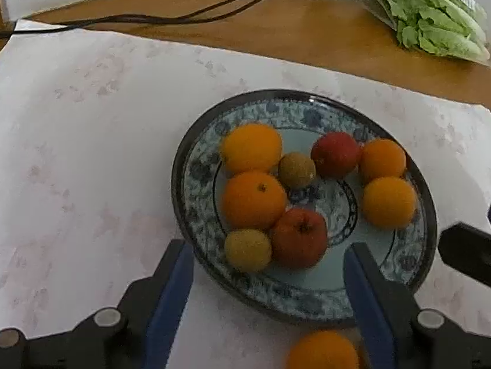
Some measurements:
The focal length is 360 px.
Q1. To place the red apple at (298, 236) at the round blue-patterned ceramic plate at (311, 294), would a person move it down or up in the picture?
A1. Down.

Q2. Hey, quick question: would the red apple be too wide for the gripper if the fingers open to 5 cm?
A2. No.

